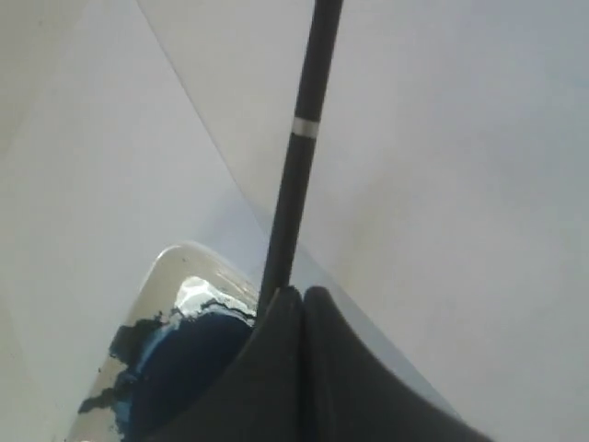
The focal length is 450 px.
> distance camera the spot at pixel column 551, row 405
0.151 m
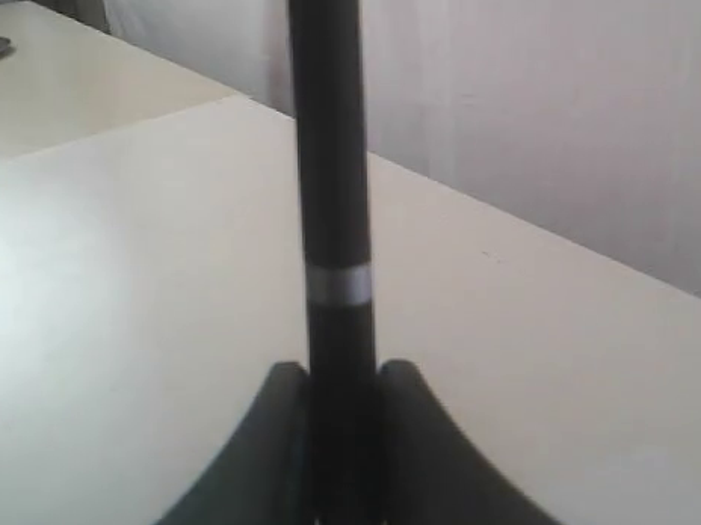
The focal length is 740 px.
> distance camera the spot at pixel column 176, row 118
1.204 m
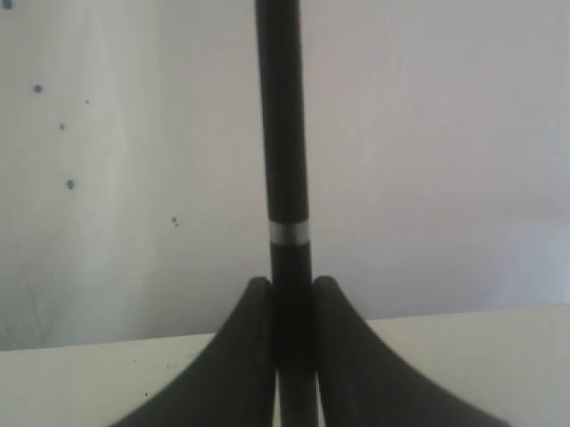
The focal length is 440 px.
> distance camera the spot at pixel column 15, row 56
0.436 m
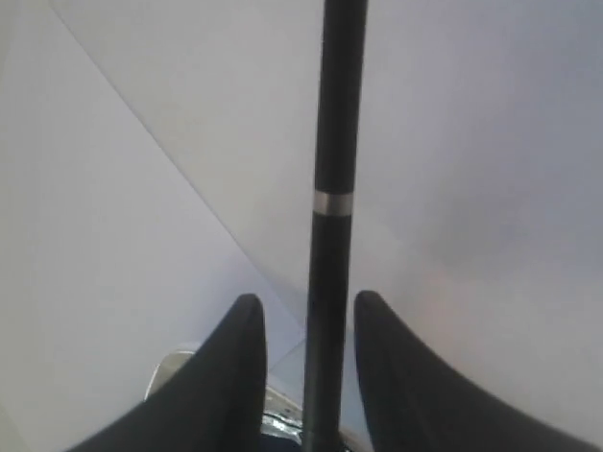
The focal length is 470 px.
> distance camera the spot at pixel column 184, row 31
0.169 m
